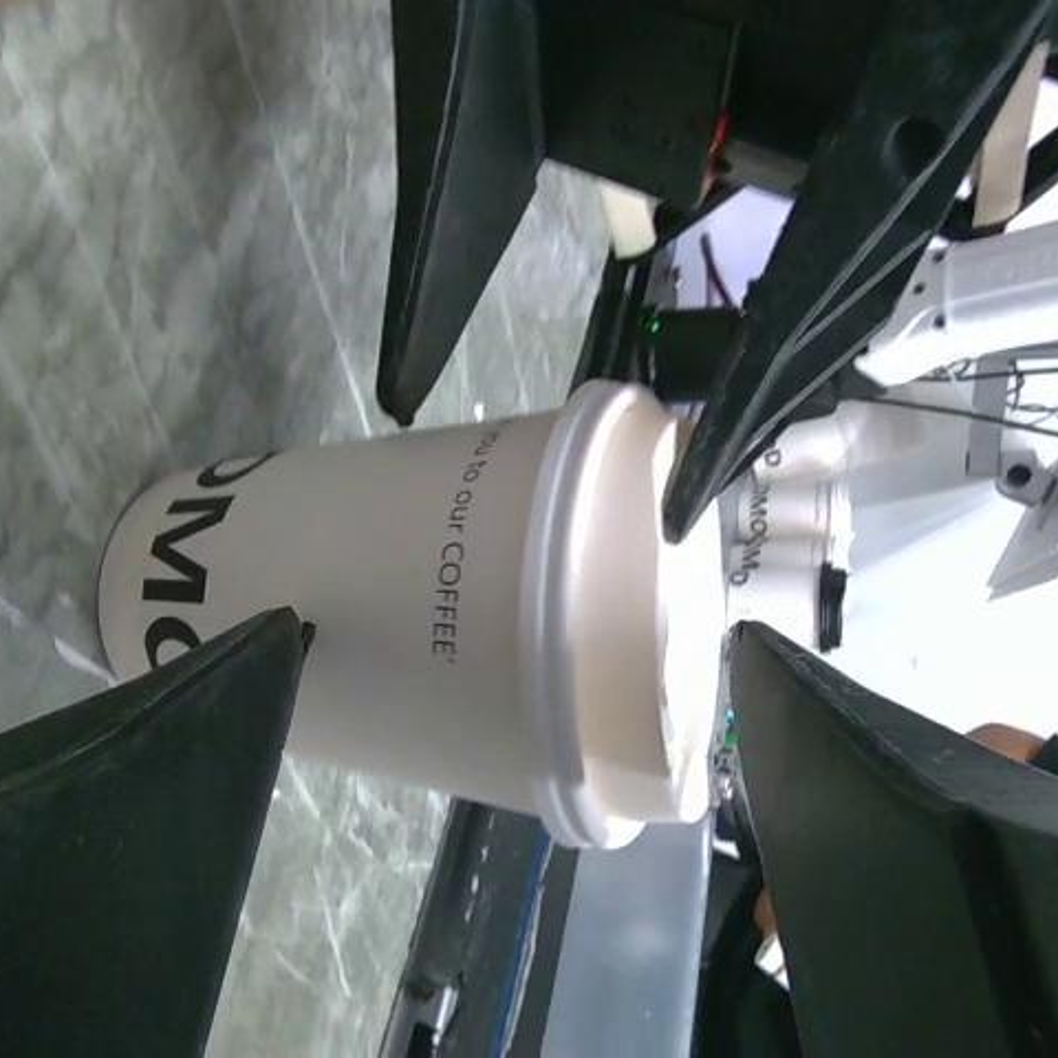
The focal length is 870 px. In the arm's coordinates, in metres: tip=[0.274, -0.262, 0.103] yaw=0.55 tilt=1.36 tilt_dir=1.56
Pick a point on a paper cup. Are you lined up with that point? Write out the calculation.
Paper cup: pixel (516, 649)
Going straight down, the gripper lands at: (154, 628)
Offset right in the picture: about -0.013 m (as if seen from straight overhead; perspective puts the point's pixel right of the landing spot)
Offset up in the picture: about -0.002 m
Picture right, in the arm's axes = (cos(yaw), sin(yaw)) = (cos(0.55), sin(0.55)) = (0.853, 0.523)
Picture up, in the arm's axes = (-sin(yaw), cos(yaw)) = (-0.523, 0.853)
Move = offset right * picture right + offset up * picture up = -0.013 * (0.853, 0.523) + (-0.002) * (-0.523, 0.853) = (-0.010, -0.009) m
New position = tip + move = (0.274, -0.262) + (-0.010, -0.009) = (0.264, -0.271) m
Length of the move = sqrt((-0.010)^2 + (-0.009)^2) = 0.013 m
Lined up (within 0.02 m)? 0.013 < 0.02, so yes
